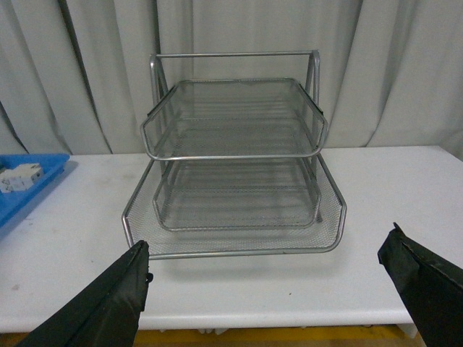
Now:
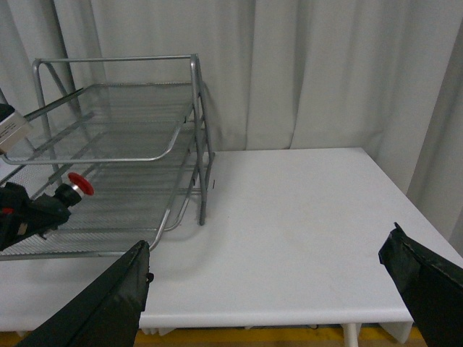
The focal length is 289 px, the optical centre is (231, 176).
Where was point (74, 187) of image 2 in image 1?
moved
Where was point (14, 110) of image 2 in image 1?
moved
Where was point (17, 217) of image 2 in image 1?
moved
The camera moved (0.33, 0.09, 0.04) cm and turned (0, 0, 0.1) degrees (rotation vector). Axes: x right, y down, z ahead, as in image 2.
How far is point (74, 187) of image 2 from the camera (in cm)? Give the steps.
In image 1: it moved, so can't triangulate
Depth: about 34.8 cm
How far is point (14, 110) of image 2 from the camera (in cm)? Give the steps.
In image 1: it moved, so can't triangulate
Depth: about 27.3 cm
